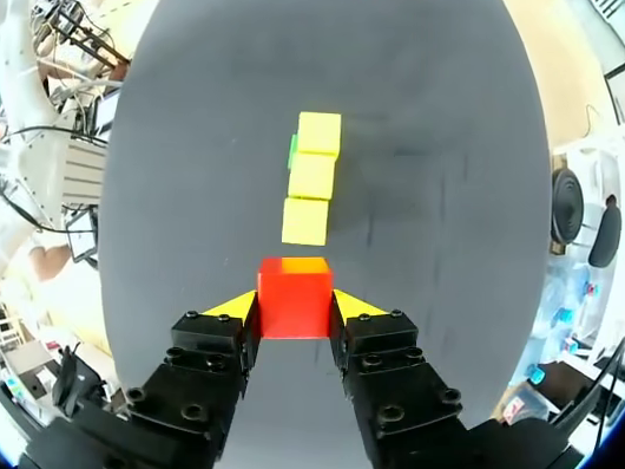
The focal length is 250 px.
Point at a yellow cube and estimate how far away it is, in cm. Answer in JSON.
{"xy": [304, 216], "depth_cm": 17.3}
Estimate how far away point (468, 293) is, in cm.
24.0
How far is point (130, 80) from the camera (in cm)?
29.4
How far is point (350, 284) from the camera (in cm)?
25.4
